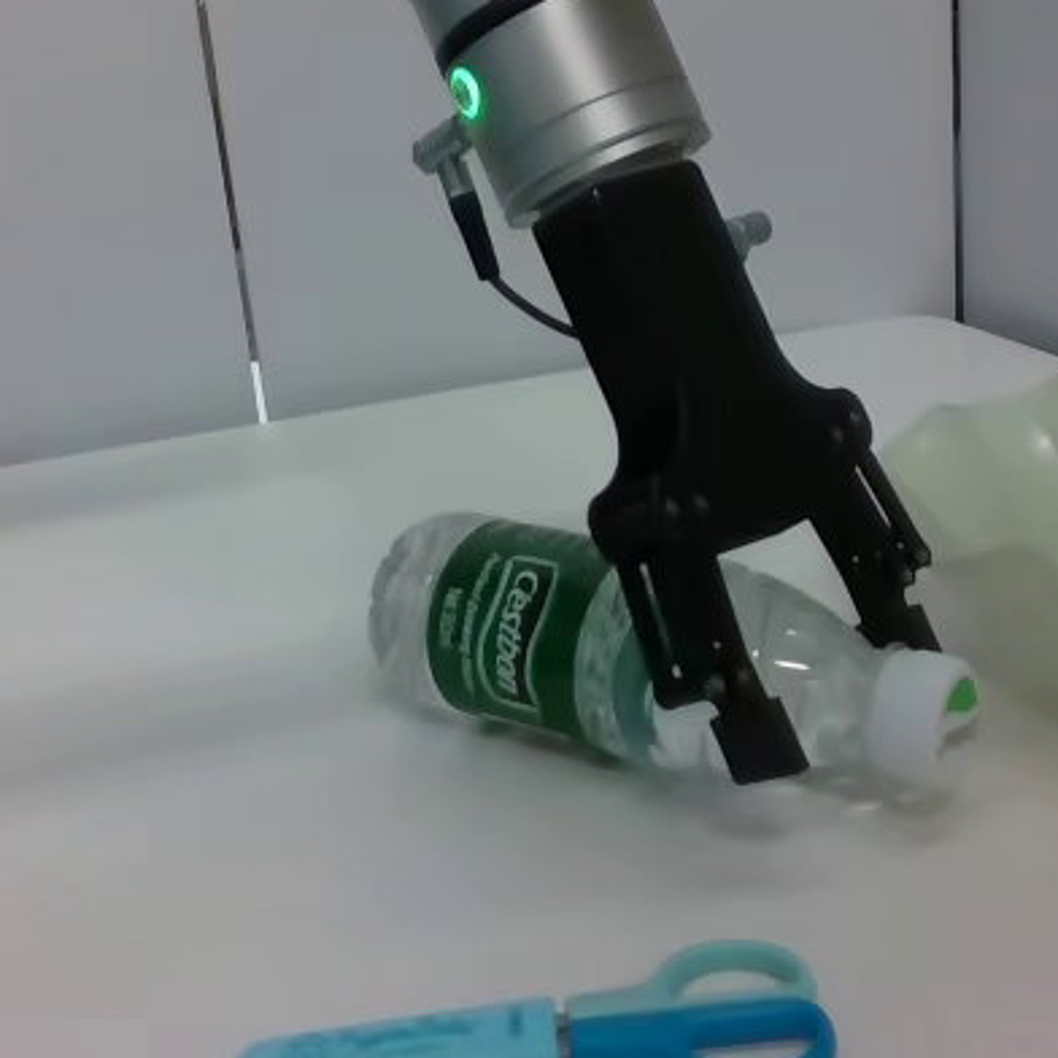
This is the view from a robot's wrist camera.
> Which way would you flick the white cap seen at (921, 719), right or left from the camera's view, to widen its gap to the green label seen at (514, 589)? Format: JSON
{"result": "right"}
> If the green label seen at (514, 589) were pushed toward the right edge of the photo, would it get horizontally farther from the white cap seen at (921, 719)? Format: JSON
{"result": "no"}
> Relative to the fruit plate seen at (1053, 495), is the camera's pointing error a rightward one? Format: JSON
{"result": "no"}
